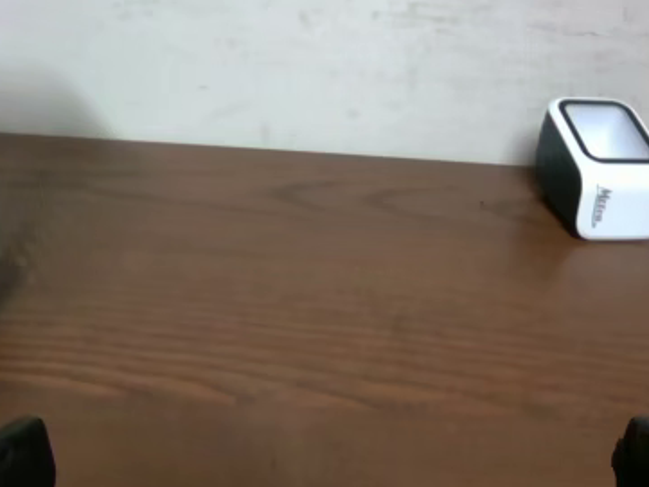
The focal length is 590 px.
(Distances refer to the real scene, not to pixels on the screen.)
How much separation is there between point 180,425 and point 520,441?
7.03 inches

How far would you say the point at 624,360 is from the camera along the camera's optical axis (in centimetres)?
36.7

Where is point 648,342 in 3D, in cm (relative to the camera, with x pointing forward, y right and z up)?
(38.4, 21.5, -6.6)

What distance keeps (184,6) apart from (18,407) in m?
0.391

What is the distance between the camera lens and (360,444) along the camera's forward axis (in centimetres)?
29.9

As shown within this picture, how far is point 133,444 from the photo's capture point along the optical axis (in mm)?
290

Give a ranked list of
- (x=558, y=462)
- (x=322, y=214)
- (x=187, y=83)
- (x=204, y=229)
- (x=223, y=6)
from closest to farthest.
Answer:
(x=558, y=462), (x=204, y=229), (x=322, y=214), (x=223, y=6), (x=187, y=83)

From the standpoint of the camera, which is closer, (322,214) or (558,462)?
(558,462)

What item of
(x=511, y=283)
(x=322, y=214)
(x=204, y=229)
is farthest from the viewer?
(x=322, y=214)

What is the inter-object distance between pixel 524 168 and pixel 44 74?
0.499 meters

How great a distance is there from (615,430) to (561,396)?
0.033m

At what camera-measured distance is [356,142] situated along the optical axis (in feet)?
2.009

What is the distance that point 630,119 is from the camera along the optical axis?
51.8cm

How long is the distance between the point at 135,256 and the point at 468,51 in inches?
14.35

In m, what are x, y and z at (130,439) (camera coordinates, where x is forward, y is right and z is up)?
(0.292, -0.097, -0.098)

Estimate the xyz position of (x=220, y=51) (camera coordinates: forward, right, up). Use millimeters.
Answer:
(566, -101, 186)

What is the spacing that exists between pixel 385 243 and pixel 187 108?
0.871ft

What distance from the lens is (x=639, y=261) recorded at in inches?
18.54

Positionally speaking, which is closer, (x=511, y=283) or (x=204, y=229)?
(x=511, y=283)

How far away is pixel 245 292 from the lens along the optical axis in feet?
1.317

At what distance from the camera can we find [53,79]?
58.2 cm

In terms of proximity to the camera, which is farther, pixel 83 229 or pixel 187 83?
pixel 187 83

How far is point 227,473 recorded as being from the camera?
0.280 metres
